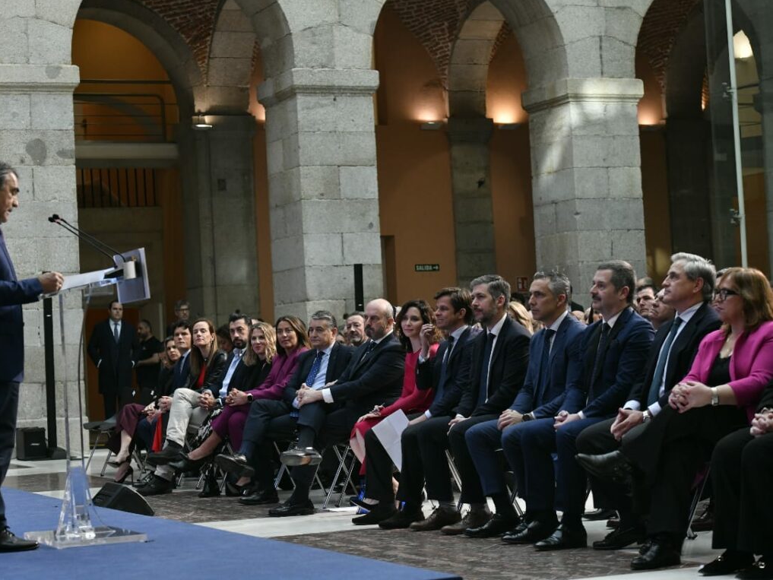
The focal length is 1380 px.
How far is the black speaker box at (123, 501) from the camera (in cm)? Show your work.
Edges: (92, 499), (154, 512)
True size ≈ 34.4 cm
Apparent size = √((154 − 92)² + (512 − 499)²) = 63 px
Depth = focal length × true size ÷ apparent size = 1380 × 34.4 ÷ 63 = 753.5 cm
